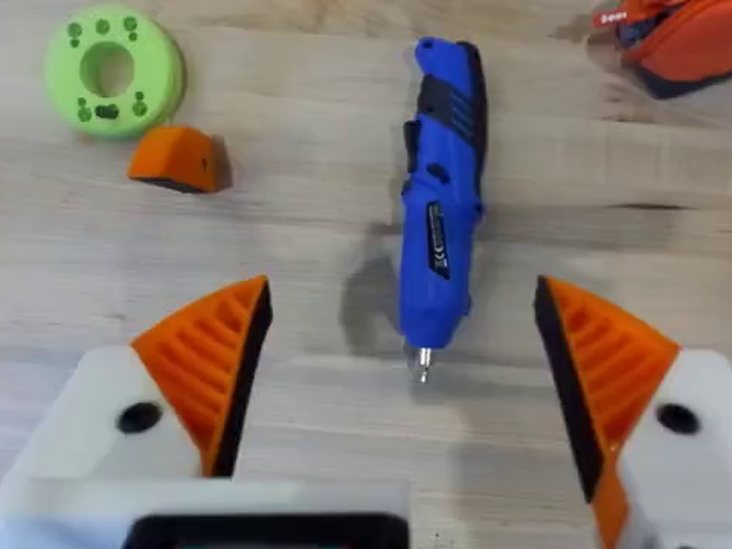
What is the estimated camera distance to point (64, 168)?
412 mm

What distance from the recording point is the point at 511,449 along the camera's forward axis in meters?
0.399

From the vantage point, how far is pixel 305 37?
15.50 inches

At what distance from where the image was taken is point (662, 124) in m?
0.377

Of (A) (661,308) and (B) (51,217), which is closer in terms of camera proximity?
(A) (661,308)

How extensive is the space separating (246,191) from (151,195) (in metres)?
0.068

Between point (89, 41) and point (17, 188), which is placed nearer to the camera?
point (89, 41)

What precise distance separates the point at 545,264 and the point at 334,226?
15.2 cm

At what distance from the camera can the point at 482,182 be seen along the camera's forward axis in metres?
0.390

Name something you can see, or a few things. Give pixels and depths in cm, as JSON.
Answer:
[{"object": "screwdriver", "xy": [439, 206], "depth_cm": 35.2}]

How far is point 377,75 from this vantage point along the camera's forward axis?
15.40 inches

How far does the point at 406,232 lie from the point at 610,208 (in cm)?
14.9

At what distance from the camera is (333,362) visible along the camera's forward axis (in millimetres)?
405

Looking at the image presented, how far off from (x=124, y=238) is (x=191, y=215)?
51 millimetres

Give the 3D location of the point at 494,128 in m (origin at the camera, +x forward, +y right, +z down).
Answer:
(0.387, 0.091, -0.103)

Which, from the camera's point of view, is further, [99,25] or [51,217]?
[51,217]

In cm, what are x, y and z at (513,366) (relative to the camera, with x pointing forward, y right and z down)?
(39.6, 10.6, 6.6)

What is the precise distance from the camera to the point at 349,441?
408 millimetres
